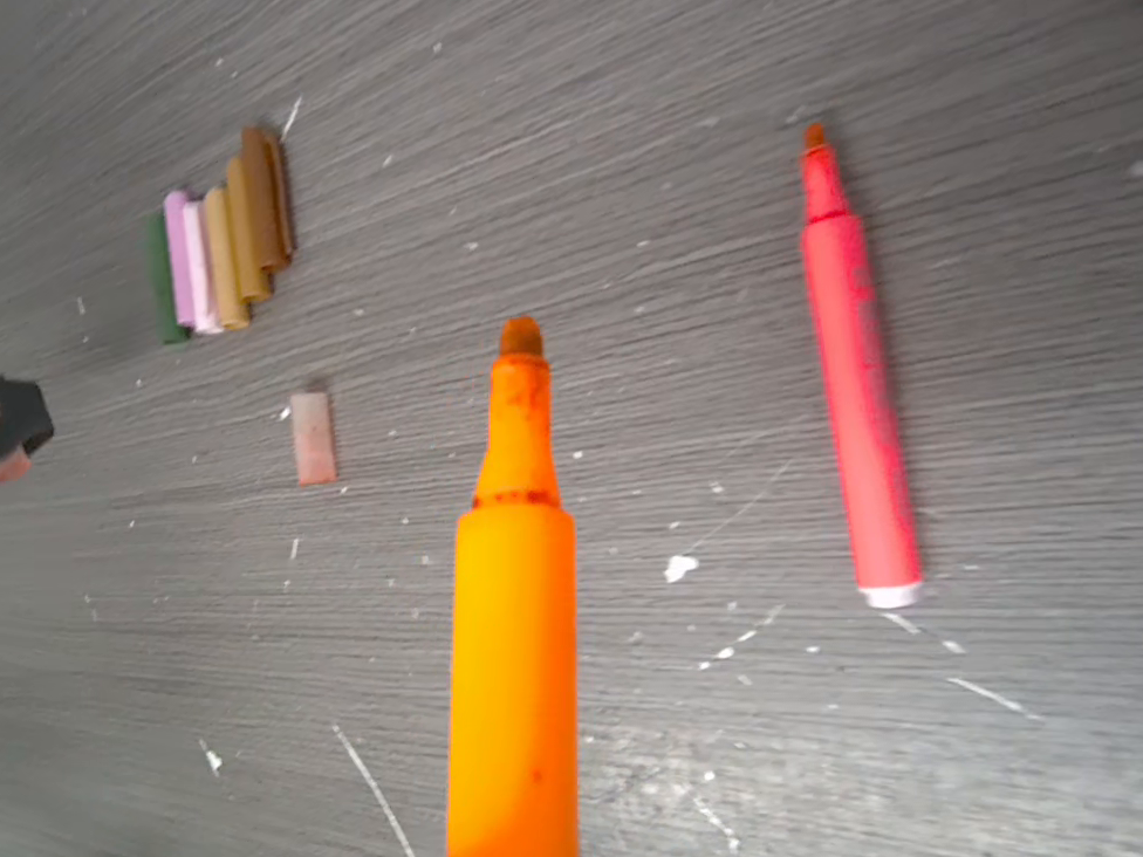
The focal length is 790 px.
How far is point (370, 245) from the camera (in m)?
0.326
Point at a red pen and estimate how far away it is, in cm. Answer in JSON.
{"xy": [835, 255], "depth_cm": 20.9}
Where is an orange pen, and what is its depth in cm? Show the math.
Pixel: (515, 845)
Edge pixels: (451, 738), (575, 741)
Size in pixels = √((575 - 451)² + (741 - 738)²) = 124 px
Physical size ≈ 1.4 cm
Depth = focal length × physical size / size in pixels = 790 × 1.4 / 124 = 8.9 cm
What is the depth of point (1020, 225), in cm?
19.7
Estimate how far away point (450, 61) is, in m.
0.296
